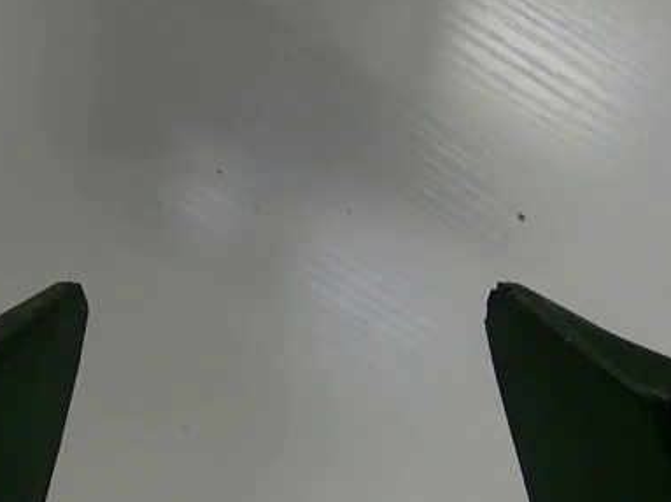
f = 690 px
excess range of the spot at pixel (512,271) relative to the spot at pixel (556,53) (cm) = 3.7
camera-to-spot at pixel (76,354) distance (cm) = 14.3
depth at the spot at pixel (237,72) (cm) = 22.3
measured depth of the spot at pixel (666,200) (cm) = 24.2
distance camera to the spot at pixel (524,249) (cm) = 25.1
the spot at pixel (586,238) distance to camera (cm) = 24.9
range the spot at pixel (524,249) to the spot at pixel (76,354) (cm) = 16.4
the spot at pixel (512,271)–the spot at pixel (237,72) distance (cm) = 12.1
